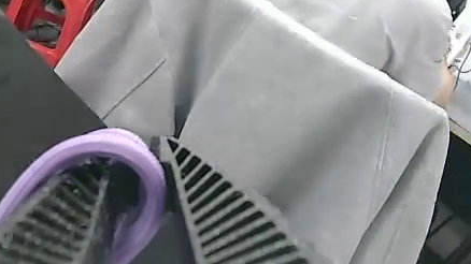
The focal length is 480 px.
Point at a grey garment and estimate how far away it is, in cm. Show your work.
Position in the image: (186, 56)
Endpoints: (103, 5), (429, 219)
Span in pixels = √((429 − 103)² + (219 − 5)²) = 390 px
Physical span ≈ 53.4 cm
Depth = focal length × physical span ÷ span in pixels = 480 × 53.4 ÷ 390 = 65.7 cm
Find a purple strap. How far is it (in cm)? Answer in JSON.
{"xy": [112, 144], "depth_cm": 11.5}
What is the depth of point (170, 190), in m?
0.115
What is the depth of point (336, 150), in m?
0.618
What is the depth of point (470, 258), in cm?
159.9
